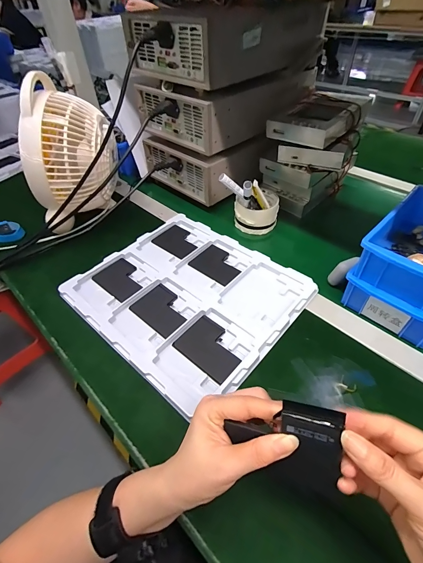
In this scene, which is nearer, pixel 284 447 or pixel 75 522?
pixel 284 447

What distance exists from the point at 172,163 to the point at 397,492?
604 mm

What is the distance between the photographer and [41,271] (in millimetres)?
512

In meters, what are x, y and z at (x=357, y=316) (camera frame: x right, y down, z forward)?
(0.218, 0.052, 0.435)

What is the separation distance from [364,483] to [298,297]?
255 millimetres

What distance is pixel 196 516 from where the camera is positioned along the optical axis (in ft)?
0.915

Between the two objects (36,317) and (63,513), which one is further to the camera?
(36,317)

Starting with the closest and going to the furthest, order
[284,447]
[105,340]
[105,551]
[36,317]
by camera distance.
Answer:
[284,447]
[105,551]
[105,340]
[36,317]

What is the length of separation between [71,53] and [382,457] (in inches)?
29.67

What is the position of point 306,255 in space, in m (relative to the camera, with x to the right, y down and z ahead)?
(0.219, -0.060, 0.671)

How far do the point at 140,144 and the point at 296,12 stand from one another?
1.272 ft

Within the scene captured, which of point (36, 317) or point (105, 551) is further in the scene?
point (36, 317)

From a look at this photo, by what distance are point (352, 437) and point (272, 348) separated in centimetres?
20.0

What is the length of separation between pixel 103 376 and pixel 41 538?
0.530 ft

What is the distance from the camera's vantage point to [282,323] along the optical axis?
1.349 feet

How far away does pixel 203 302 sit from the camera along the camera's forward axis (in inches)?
17.37

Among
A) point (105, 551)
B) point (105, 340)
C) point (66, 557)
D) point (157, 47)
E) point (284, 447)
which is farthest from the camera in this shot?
point (157, 47)

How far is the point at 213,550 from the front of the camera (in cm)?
26.0

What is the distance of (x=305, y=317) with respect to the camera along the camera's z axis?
17.00 inches

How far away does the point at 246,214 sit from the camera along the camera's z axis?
0.553 meters

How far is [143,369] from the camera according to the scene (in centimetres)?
36.9

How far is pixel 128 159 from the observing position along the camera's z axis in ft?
2.404

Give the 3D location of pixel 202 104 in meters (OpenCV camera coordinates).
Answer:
(-0.015, -0.299, 0.491)
